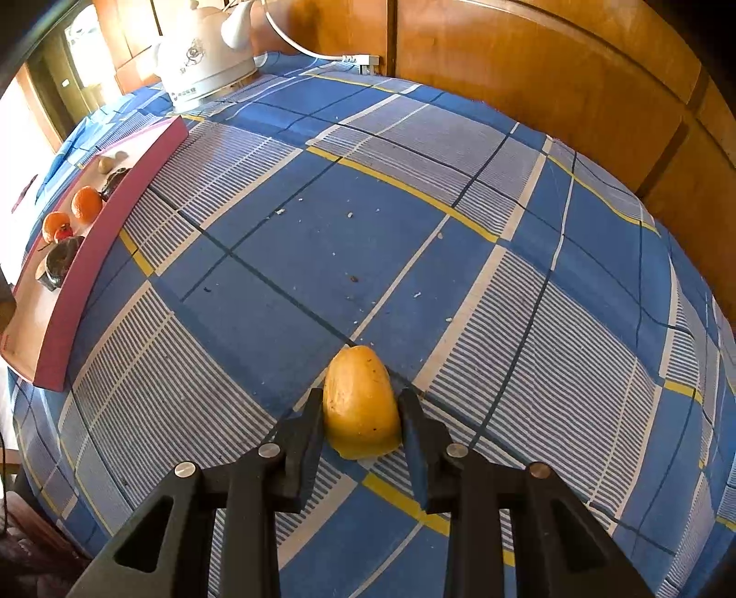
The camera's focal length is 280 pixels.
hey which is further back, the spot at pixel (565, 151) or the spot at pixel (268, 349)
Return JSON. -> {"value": "spot at pixel (565, 151)"}
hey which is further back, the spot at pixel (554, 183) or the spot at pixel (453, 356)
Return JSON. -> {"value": "spot at pixel (554, 183)"}
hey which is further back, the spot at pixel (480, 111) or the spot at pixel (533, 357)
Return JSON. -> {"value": "spot at pixel (480, 111)"}
